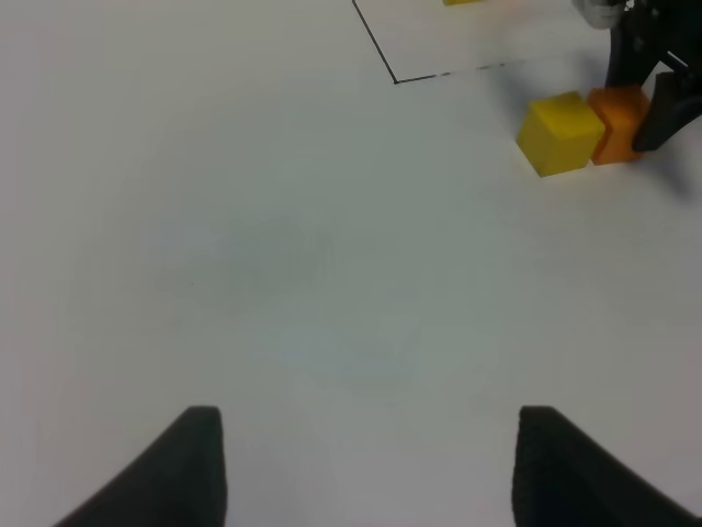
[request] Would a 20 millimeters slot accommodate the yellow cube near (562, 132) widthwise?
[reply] no
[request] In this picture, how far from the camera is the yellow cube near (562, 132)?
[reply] The camera is 45.2 centimeters from the yellow cube near (562, 132).
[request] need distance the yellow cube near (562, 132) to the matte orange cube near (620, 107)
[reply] 5.0 centimeters or so.
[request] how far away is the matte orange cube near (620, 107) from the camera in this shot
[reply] Roughly 46.5 centimeters.
